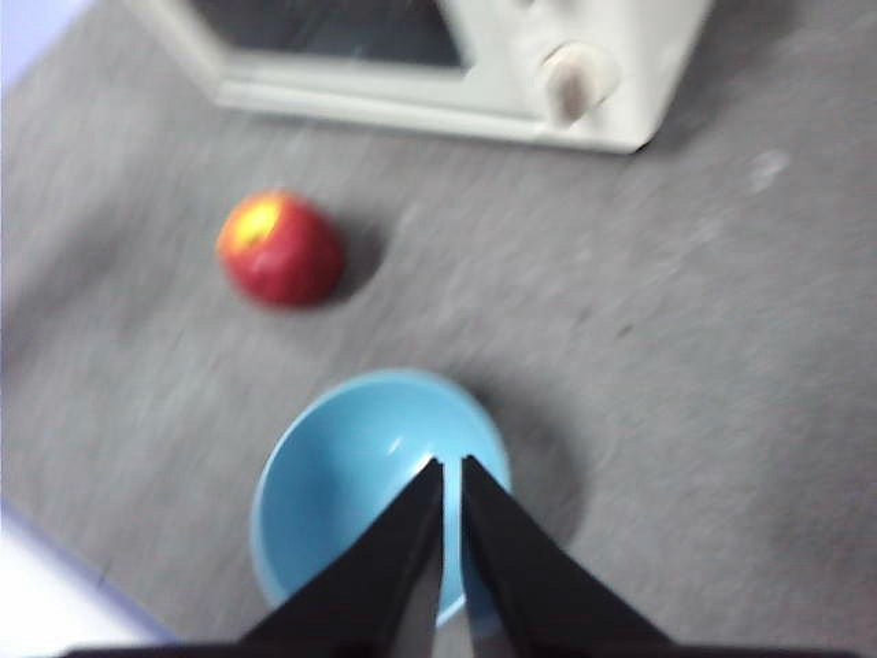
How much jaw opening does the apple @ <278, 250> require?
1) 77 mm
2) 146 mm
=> 1
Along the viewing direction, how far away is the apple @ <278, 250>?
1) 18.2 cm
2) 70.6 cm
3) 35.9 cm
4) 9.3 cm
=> 3
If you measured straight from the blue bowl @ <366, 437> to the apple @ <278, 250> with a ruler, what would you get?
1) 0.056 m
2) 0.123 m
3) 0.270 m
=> 2
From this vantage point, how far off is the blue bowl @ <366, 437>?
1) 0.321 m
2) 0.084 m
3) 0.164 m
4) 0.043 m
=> 1
